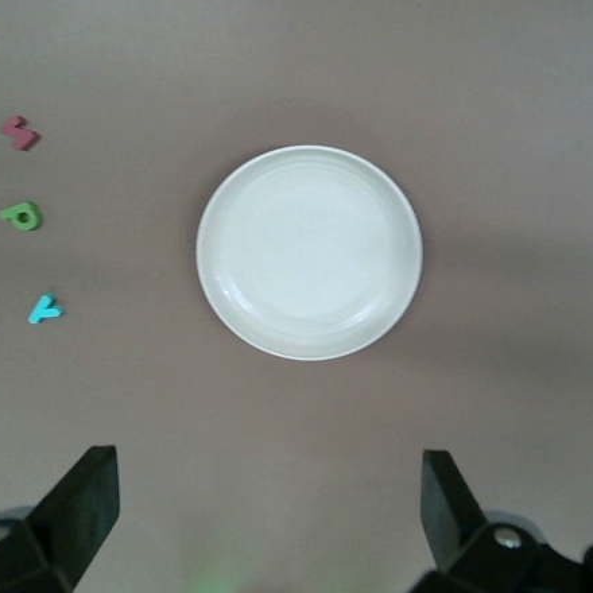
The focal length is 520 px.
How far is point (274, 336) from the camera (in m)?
0.500
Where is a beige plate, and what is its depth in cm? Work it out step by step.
Pixel: (310, 252)
Endpoints: (196, 253), (422, 253)
Size in pixels = 422 − 196 = 226 px
Real size ≈ 20.0 cm
Distance from the camera = focal length × real size ÷ size in pixels = 520 × 20.0 ÷ 226 = 46.0 cm
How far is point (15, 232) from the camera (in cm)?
49.0
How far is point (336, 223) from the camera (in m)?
0.472
